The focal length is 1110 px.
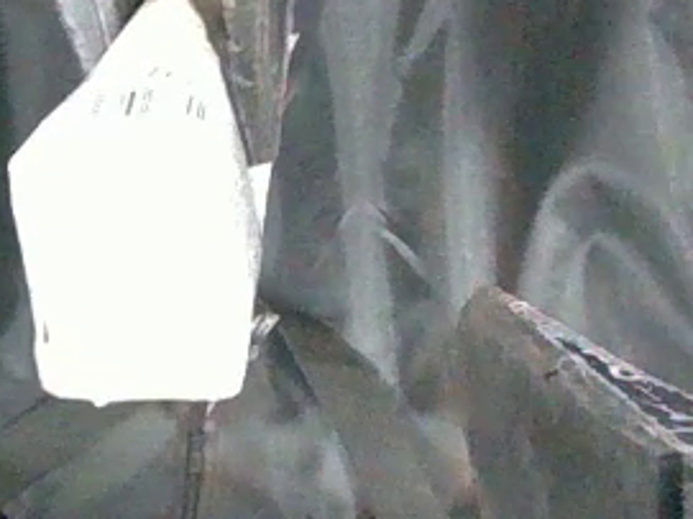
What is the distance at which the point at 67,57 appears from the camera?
43.9 centimetres

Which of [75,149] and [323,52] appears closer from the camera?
[75,149]

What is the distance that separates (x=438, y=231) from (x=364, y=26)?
0.09m

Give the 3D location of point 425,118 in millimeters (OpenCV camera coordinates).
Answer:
(30, -56, 442)

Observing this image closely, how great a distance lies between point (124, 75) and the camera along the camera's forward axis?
0.14 meters

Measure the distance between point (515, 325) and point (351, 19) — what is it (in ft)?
1.10

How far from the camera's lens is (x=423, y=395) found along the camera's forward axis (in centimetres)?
43.2

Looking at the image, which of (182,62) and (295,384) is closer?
(182,62)

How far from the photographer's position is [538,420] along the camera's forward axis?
0.12 metres

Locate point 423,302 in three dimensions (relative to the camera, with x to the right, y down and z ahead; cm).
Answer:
(2.8, 1.6, 43.6)

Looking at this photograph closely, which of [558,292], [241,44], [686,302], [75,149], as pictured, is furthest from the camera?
[558,292]

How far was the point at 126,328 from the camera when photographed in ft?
0.45

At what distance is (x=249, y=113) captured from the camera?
18.0 centimetres

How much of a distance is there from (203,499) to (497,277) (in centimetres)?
14.0

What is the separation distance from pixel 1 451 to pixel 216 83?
0.29 m

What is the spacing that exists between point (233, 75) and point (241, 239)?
0.04 m

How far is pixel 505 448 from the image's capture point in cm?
13.1

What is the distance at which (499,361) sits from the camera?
0.436ft

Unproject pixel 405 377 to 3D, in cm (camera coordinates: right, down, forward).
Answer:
(2.0, 4.4, 43.1)

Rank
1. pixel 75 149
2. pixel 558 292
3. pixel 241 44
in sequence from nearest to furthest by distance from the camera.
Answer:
1. pixel 75 149
2. pixel 241 44
3. pixel 558 292

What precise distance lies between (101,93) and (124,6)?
3.6 centimetres

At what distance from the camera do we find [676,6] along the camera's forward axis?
38.6cm
